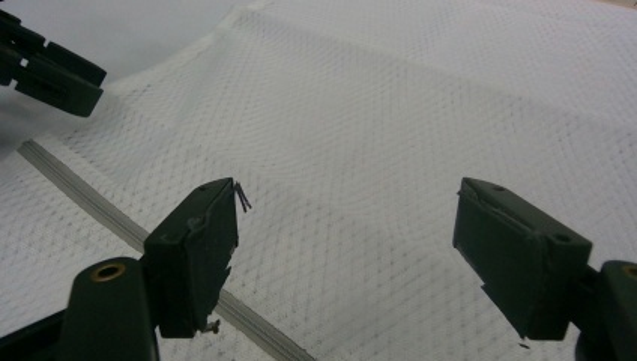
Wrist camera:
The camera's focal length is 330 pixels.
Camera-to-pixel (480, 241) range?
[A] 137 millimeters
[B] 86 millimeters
[B]
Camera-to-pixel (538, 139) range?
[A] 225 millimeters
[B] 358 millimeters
[A]
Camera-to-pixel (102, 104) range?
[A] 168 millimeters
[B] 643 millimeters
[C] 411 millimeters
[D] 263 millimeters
[D]
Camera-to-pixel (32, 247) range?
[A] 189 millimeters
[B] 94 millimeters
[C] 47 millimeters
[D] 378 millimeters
[A]
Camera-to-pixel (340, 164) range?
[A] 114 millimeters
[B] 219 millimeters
[B]
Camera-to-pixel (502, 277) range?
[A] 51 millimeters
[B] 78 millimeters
[B]
